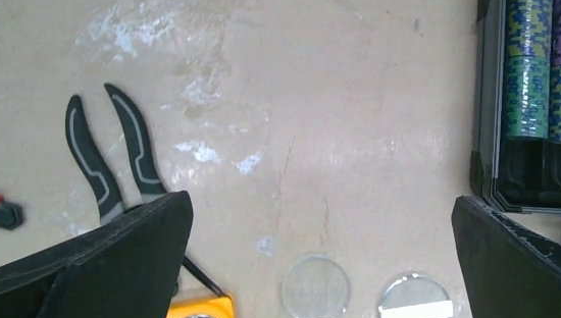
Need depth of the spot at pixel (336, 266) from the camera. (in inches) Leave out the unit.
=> 14.8
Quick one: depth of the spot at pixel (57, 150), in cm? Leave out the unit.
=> 37.8
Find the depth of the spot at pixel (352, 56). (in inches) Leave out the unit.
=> 14.9
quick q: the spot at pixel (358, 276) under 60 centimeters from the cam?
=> Yes
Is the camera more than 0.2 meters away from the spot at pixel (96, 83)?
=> Yes
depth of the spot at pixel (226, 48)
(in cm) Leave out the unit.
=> 37.9
